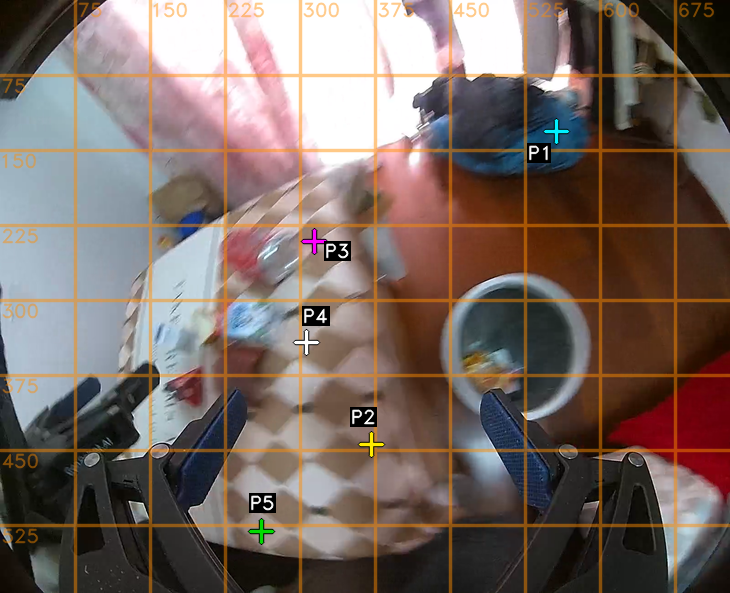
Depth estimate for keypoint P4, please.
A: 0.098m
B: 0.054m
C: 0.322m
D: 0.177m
C
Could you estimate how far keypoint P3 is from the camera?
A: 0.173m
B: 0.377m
B
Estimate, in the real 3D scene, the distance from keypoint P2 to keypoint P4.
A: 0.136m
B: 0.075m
A
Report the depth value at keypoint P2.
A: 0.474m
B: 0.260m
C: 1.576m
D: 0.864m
B
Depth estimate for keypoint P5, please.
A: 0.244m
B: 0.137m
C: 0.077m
A
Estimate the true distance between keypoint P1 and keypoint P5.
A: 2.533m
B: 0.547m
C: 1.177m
C
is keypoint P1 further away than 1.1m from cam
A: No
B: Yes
A
